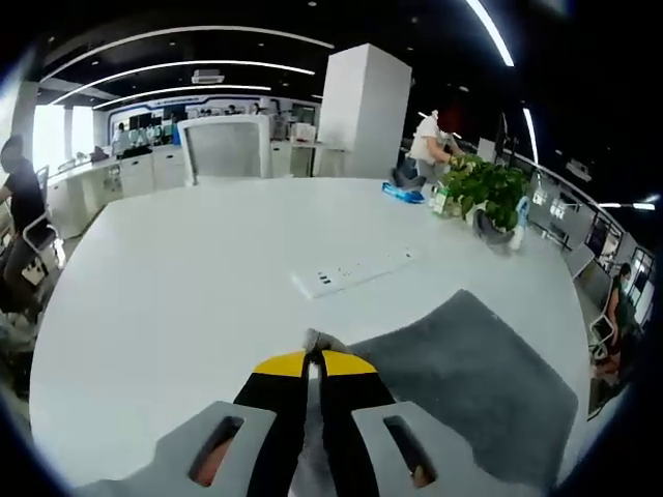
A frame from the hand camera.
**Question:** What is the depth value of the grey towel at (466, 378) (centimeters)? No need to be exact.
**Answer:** Seen from the camera, the grey towel at (466, 378) lies at a depth of 18 centimeters.

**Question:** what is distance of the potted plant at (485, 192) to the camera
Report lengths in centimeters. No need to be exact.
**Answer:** Relative to the camera, the potted plant at (485, 192) sits at a depth of 58 centimeters.

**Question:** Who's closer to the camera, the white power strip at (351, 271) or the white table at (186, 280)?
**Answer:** Looking at the white power strip at (351, 271) and the white table at (186, 280), what sits nearer the lens is the white table.

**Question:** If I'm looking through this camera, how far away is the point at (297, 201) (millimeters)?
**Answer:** In camera coordinates, the point at (297, 201) has a depth of 608 millimeters.

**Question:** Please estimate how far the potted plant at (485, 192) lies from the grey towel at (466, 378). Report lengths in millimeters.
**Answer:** As the crow flies, the potted plant at (485, 192) to the grey towel at (466, 378) is 655 millimeters.

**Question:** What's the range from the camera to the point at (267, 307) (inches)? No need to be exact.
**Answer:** The point at (267, 307) is at a depth of 10 inches.

